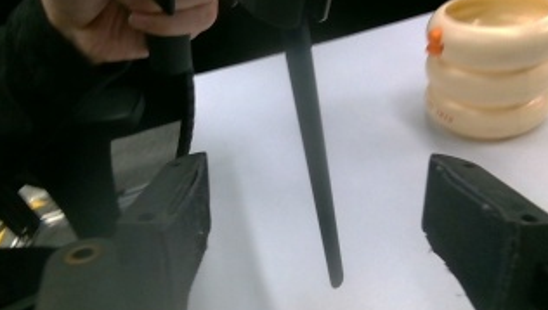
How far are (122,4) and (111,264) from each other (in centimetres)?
20.5

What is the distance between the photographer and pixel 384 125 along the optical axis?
367mm

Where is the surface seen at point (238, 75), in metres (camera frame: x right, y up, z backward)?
(-0.050, 0.113, -0.537)

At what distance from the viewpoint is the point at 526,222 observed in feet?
0.219

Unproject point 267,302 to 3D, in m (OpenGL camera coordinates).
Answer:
(-0.004, -0.097, -0.247)

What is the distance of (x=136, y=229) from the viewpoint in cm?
6.7

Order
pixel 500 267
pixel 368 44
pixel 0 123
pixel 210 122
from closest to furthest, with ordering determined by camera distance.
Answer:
pixel 500 267
pixel 0 123
pixel 210 122
pixel 368 44

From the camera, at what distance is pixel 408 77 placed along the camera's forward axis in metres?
0.426

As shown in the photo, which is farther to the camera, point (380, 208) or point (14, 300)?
point (14, 300)

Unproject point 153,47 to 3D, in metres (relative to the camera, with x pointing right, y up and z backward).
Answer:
(-0.071, 0.064, -0.225)

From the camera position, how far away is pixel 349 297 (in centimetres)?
23.6

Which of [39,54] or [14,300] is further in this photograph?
[14,300]

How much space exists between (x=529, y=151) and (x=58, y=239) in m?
1.599

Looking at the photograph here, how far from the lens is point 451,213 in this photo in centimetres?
8.7

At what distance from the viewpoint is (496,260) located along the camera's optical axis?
0.072 meters

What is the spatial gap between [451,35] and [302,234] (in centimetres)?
18.8

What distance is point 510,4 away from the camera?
312mm

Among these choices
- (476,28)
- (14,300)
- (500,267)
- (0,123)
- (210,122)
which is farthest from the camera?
(210,122)

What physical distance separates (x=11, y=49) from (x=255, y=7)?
9.23 inches

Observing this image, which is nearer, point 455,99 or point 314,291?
point 314,291

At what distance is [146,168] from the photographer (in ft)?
5.639

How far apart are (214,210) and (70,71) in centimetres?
15.3

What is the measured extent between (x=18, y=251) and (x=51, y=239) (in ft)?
4.294
